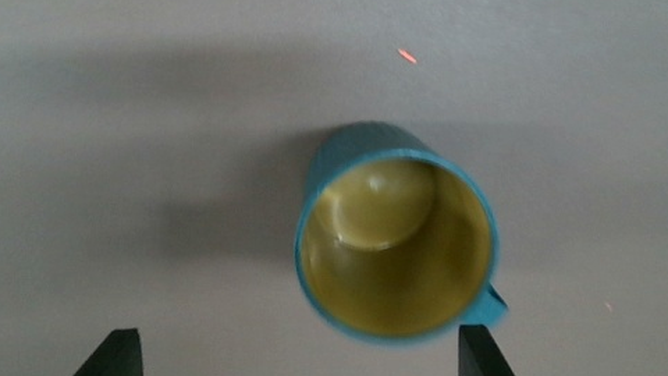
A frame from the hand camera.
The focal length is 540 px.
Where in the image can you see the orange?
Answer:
Not found
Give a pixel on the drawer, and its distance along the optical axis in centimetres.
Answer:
Can't see any drawer
